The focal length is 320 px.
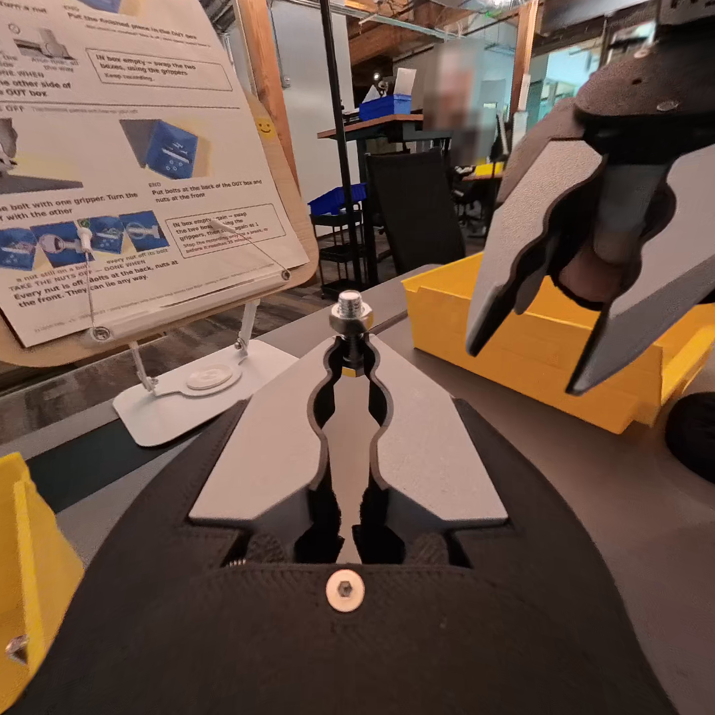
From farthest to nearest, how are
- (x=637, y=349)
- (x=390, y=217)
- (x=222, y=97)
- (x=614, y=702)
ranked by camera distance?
1. (x=390, y=217)
2. (x=222, y=97)
3. (x=637, y=349)
4. (x=614, y=702)

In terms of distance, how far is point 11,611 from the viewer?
0.702 feet

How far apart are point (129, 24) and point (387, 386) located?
1.477 feet

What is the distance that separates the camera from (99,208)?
29.1cm

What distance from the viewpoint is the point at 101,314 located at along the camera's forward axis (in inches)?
11.00

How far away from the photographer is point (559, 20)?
4830 millimetres

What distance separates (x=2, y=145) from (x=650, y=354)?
0.528 m

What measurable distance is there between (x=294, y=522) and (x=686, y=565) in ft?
0.915

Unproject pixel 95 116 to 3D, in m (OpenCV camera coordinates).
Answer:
(-0.232, -0.213, 0.292)

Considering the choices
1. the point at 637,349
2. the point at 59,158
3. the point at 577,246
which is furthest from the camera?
the point at 59,158

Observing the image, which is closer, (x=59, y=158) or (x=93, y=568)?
(x=93, y=568)

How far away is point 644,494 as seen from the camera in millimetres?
247

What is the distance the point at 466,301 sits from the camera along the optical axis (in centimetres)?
36.3

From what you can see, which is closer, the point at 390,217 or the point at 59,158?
the point at 59,158

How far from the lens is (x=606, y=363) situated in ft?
0.316

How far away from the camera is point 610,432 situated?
30.2cm

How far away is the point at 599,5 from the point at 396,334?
272.81 inches

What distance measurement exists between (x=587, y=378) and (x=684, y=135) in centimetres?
10.5

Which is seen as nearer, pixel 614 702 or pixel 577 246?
pixel 614 702

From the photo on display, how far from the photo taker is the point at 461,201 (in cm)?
448.3

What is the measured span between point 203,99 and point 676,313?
17.45 inches

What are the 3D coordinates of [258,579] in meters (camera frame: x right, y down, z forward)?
(-0.016, 0.036, 0.050)

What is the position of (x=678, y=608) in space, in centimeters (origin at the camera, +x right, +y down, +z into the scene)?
(18.8, 14.8, 18.4)
